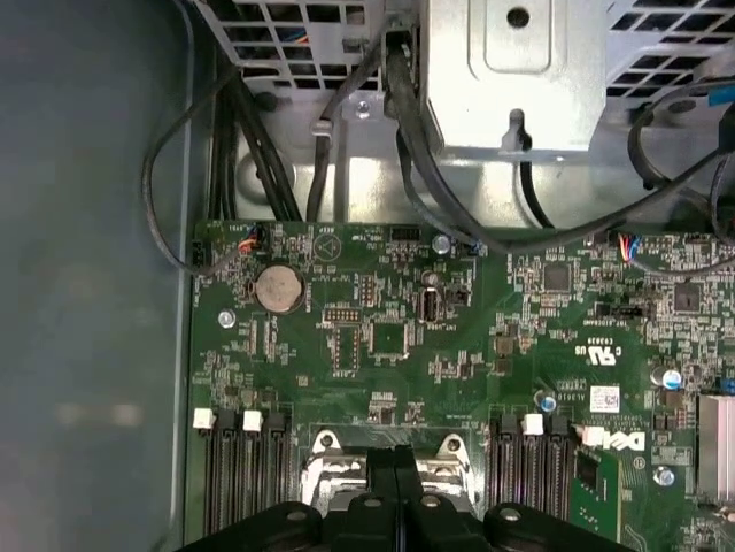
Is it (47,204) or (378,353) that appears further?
(378,353)

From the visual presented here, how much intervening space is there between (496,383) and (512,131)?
117 millimetres

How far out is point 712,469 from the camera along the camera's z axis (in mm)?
191

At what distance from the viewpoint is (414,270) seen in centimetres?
20.4

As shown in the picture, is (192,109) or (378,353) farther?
(378,353)

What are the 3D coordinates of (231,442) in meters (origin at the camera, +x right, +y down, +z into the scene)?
(-0.059, 0.071, 0.199)

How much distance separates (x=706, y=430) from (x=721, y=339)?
0.041m

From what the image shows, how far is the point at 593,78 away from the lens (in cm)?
12.2

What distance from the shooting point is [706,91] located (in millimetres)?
194

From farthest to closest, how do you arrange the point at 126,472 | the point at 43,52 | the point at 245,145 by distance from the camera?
the point at 245,145 → the point at 126,472 → the point at 43,52

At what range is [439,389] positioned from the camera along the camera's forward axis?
7.96 inches

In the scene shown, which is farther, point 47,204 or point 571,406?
point 571,406

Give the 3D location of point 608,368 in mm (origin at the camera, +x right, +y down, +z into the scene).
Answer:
(108, 39, 201)

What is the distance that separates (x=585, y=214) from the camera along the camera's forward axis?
217 millimetres

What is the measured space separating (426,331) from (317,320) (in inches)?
1.92

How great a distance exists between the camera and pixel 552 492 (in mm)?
196

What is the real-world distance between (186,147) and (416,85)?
0.362ft

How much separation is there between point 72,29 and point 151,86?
0.043 metres

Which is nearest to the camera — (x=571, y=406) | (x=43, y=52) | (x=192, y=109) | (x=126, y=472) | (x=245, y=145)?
(x=43, y=52)

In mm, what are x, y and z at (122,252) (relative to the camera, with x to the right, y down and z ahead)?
(-82, -10, 153)

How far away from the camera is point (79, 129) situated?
0.425 feet

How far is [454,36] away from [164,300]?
144 mm

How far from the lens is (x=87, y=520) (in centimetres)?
13.7
